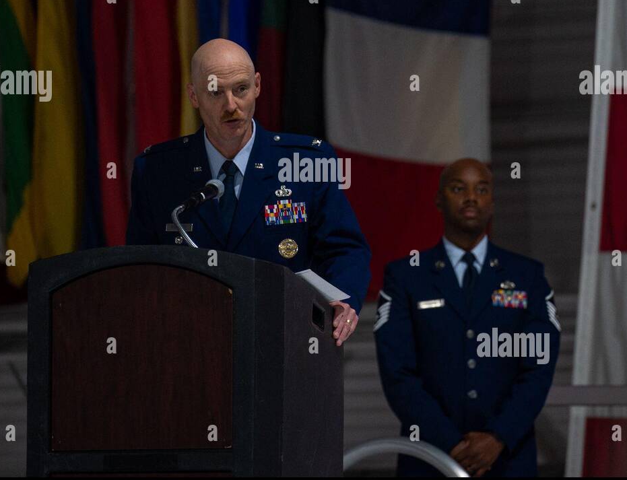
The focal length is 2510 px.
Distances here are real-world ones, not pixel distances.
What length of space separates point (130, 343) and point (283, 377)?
0.23 m

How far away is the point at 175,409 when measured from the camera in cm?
370

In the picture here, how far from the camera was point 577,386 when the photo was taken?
7.51m

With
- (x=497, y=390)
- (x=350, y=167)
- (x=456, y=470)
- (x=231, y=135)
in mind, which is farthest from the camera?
(x=350, y=167)

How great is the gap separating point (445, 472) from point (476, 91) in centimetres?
478

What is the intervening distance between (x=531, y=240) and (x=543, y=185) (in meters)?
0.27

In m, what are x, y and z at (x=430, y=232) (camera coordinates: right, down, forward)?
(0.48, -0.03, 10.38)

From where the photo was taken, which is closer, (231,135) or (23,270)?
(231,135)

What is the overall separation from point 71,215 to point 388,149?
1.42 meters

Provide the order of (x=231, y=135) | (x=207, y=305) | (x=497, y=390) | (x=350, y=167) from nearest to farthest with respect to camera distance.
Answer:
(x=207, y=305) → (x=231, y=135) → (x=497, y=390) → (x=350, y=167)

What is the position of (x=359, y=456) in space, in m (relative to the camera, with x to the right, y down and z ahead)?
(0.11, 0.53, 6.15)

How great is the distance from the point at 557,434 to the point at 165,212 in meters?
5.76

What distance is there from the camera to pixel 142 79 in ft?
34.8

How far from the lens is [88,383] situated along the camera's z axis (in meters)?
3.77

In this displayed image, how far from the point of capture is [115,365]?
375 centimetres

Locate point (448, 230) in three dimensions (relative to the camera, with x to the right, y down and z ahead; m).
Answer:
(0.42, -0.03, 7.84)

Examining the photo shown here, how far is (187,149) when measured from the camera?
16.8ft

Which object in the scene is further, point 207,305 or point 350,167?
point 350,167

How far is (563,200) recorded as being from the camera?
37.7ft

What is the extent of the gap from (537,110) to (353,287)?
6758 mm

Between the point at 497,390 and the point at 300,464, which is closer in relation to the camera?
the point at 300,464

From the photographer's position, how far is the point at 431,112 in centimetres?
1065

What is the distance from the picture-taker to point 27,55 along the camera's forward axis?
1112 centimetres
